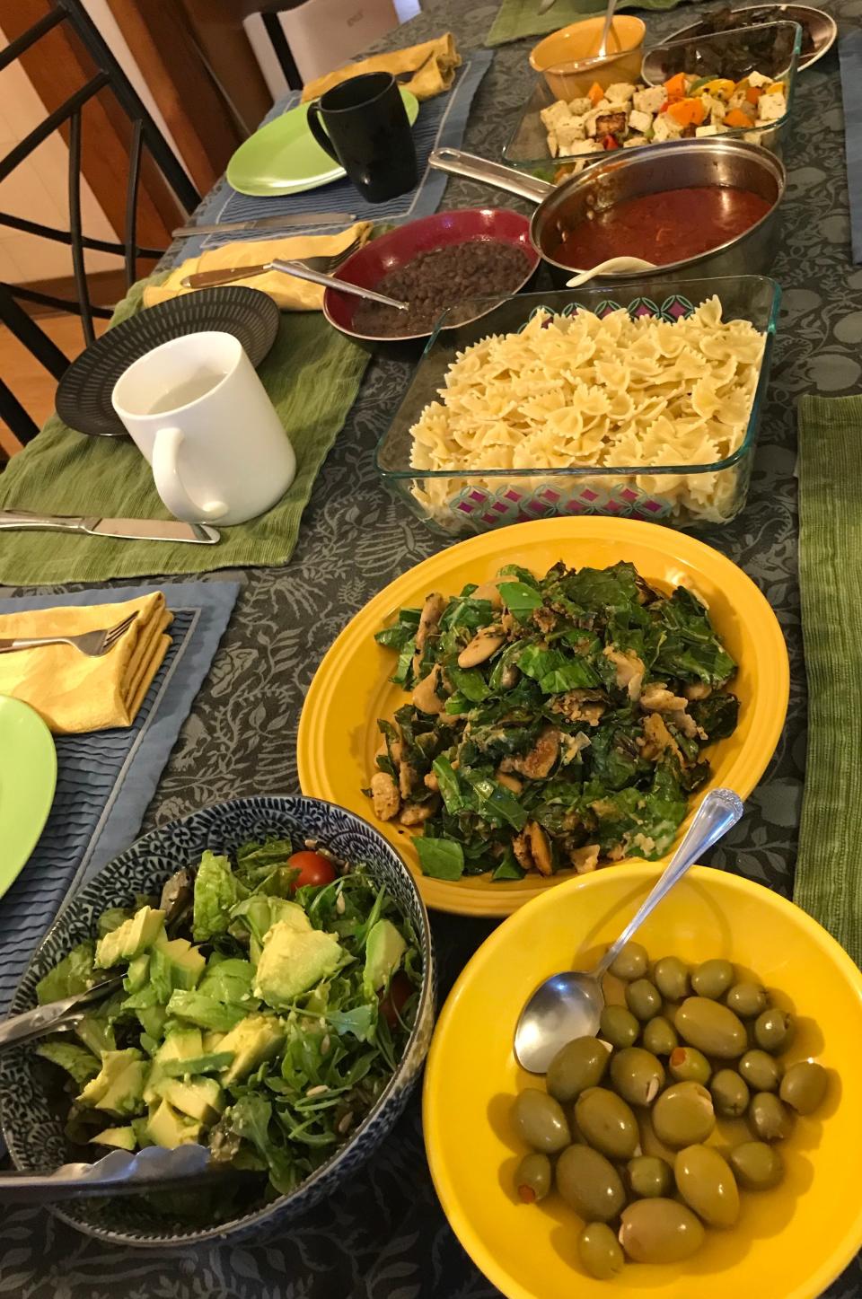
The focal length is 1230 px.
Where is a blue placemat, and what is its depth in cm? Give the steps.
Pixel: (342, 192)
Edge pixels: (176, 258), (493, 55)
Span in pixels = sqrt((493 - 176)^2 + (258 - 55)^2) = 376 px
True span: about 42.7 cm
Distance = focal length * true span / span in pixels = 1230 * 42.7 / 376 = 139.7 cm
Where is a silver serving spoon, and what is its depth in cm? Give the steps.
Pixel: (583, 987)
Edge pixels: (520, 1063), (734, 795)
Span in pixels = sqrt((734 - 520)^2 + (1063 - 795)^2) = 343 px
True span: about 17.6 cm
Distance = focal length * true span / span in pixels = 1230 * 17.6 / 343 = 63.1 cm
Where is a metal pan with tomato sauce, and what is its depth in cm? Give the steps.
Pixel: (638, 186)
Edge pixels: (431, 162), (779, 206)
Span in pixels = sqrt((779 - 431)^2 + (206 - 162)^2) = 351 px
True span: about 29.5 cm
Distance = focal length * true span / span in pixels = 1230 * 29.5 / 351 = 103.4 cm
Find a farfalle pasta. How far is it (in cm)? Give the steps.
Pixel: (595, 404)
Edge pixels: (411, 430), (754, 386)
Span in pixels = sqrt((754 - 411)^2 + (430 - 386)^2) = 346 px
True span: about 24.8 cm
Distance = focal length * true span / span in pixels = 1230 * 24.8 / 346 = 88.2 cm
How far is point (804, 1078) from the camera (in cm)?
57.4
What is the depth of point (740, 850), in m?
0.709
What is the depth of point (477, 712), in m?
0.730
